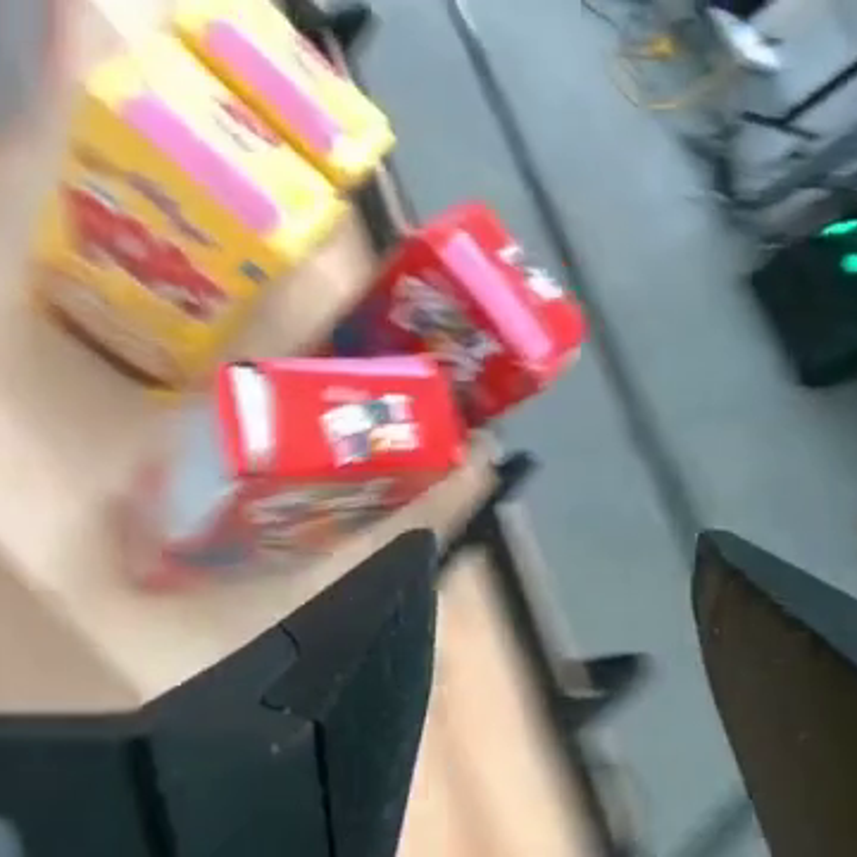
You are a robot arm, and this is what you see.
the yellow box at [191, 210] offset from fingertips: left: 10.2 centimeters / up: 3.7 centimeters / forward: 14.5 centimeters
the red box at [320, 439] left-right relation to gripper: left
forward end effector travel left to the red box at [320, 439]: 11.3 centimeters
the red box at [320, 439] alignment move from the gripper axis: left: 6.1 centimeters / down: 2.5 centimeters
